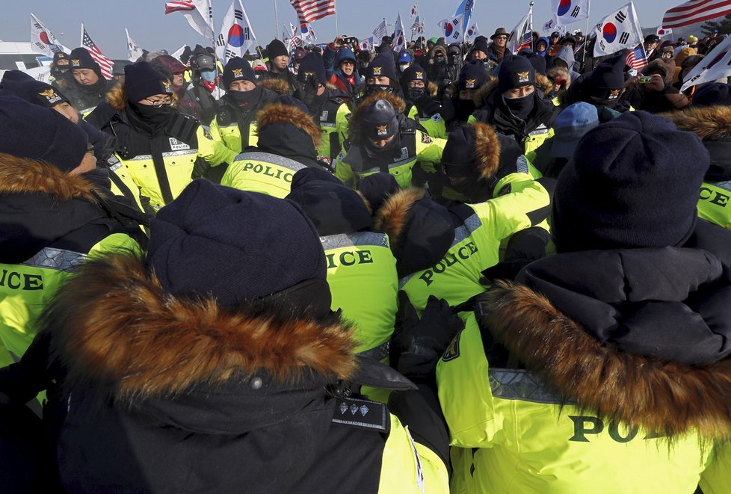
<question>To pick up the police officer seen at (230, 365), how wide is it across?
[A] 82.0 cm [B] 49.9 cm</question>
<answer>[B]</answer>
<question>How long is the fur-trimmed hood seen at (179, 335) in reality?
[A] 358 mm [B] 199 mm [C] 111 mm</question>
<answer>[A]</answer>
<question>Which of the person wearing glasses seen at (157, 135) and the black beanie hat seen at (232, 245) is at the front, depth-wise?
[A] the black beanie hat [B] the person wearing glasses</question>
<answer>[A]</answer>
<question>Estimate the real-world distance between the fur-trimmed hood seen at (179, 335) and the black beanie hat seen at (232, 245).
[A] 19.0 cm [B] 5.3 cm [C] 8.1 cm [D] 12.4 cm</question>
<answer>[D]</answer>
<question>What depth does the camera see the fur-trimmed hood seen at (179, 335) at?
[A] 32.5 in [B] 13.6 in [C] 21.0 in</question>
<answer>[C]</answer>
